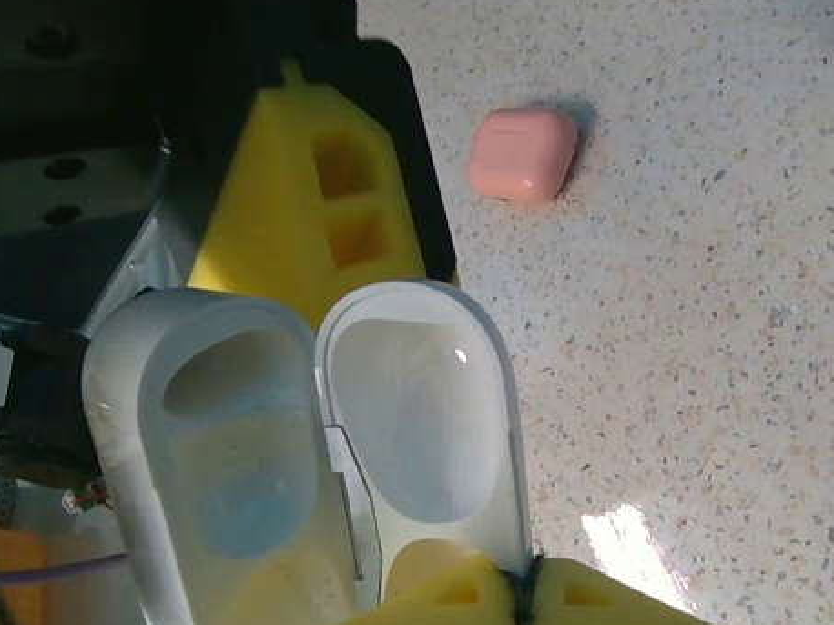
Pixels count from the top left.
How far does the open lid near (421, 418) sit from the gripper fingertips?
The gap is 29 mm.
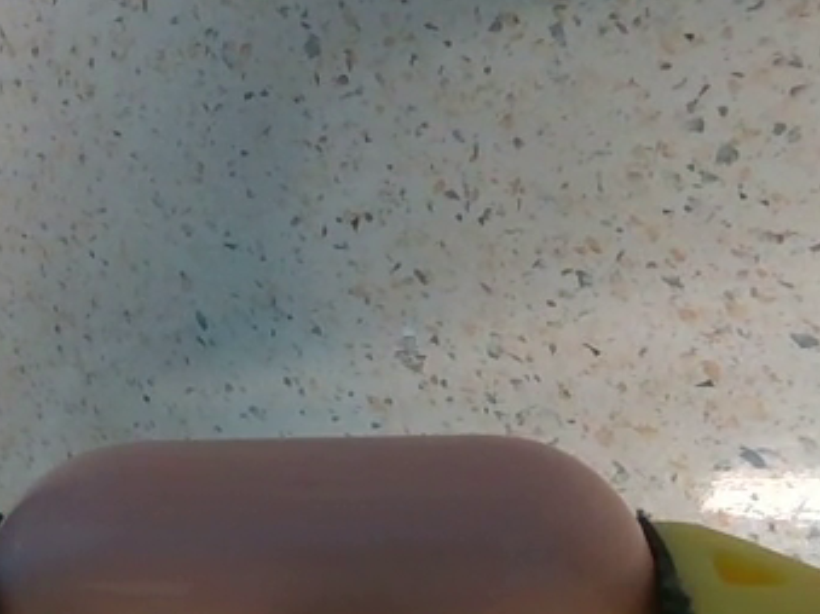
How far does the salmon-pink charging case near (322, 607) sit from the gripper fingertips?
The gap is 26 mm.
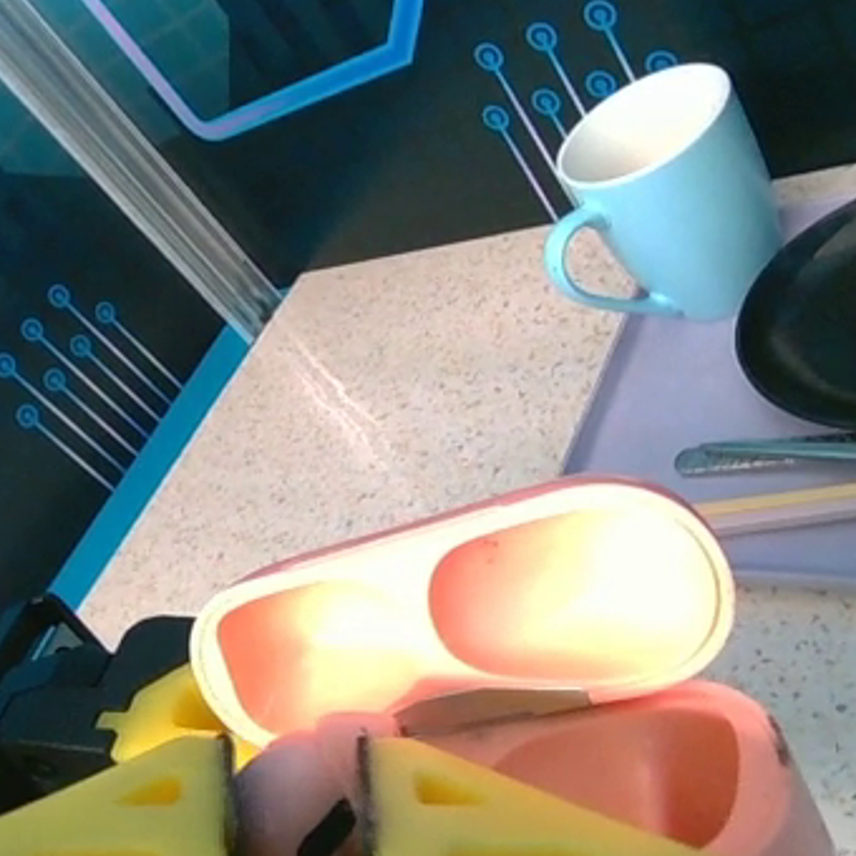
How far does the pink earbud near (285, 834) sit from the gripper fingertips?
The gap is 9 mm.
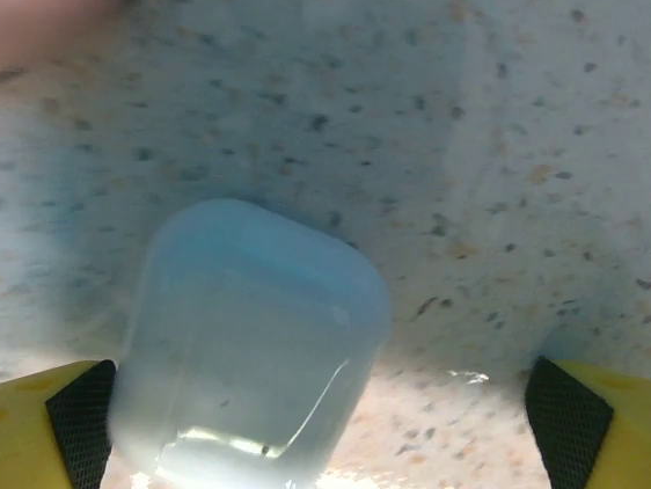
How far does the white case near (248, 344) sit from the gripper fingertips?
The gap is 23 mm.
